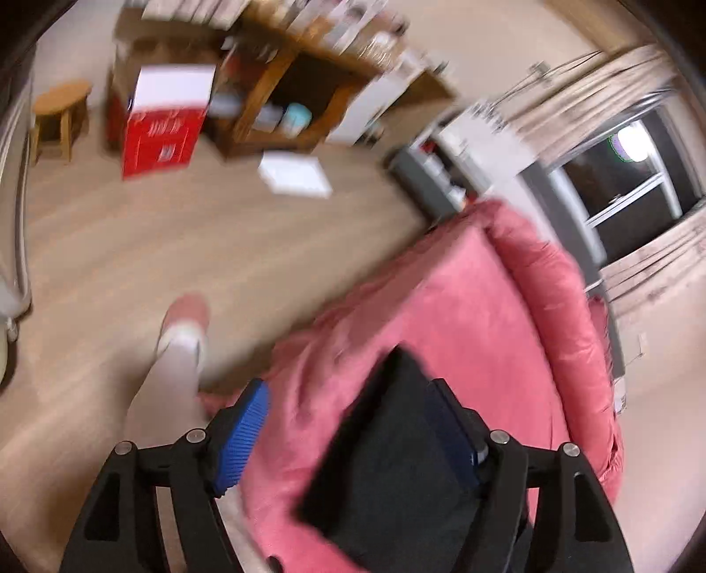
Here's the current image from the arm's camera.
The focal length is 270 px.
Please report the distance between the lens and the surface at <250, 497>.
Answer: Around 14.5 centimeters.
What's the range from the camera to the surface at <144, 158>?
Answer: The depth is 54.6 centimeters.
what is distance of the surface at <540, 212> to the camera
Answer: I'd say 137.9 centimeters.
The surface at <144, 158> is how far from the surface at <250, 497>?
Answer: ~88.5 centimeters
